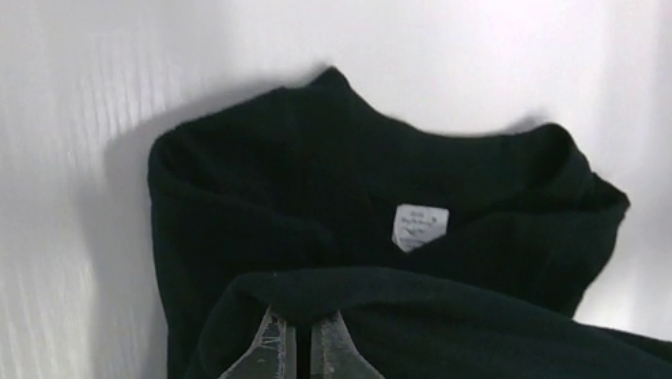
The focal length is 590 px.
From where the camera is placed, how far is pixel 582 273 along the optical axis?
31.2 cm

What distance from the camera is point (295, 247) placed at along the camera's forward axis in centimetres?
21.7

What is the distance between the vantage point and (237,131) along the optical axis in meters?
0.203

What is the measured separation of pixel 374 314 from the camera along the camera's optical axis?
0.628ft

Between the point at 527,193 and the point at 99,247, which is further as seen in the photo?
the point at 527,193

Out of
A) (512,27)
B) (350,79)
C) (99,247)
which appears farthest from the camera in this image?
(512,27)

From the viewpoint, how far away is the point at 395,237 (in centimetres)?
25.5

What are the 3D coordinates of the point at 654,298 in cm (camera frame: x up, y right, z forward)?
(-7.5, 21.7, 40.2)

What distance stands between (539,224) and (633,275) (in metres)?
0.135

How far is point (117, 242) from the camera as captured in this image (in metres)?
0.189

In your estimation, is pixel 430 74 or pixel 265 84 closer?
pixel 265 84

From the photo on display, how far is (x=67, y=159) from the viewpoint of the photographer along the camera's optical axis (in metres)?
0.177

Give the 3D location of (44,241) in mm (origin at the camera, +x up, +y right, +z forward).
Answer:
(-16, -90, 176)

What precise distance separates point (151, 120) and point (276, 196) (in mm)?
53

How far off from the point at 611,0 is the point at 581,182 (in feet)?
0.308

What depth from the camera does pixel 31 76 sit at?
0.168 metres

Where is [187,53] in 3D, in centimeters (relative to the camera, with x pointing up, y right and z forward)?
(4.4, -4.8, 19.3)

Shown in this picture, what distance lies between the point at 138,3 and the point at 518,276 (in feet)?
0.678

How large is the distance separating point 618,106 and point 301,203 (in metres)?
0.208

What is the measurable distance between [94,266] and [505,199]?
0.189 meters

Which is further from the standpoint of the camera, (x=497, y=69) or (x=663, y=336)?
(x=663, y=336)

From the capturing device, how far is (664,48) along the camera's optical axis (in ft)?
1.149

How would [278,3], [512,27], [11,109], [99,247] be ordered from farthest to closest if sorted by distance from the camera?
1. [512,27]
2. [278,3]
3. [99,247]
4. [11,109]
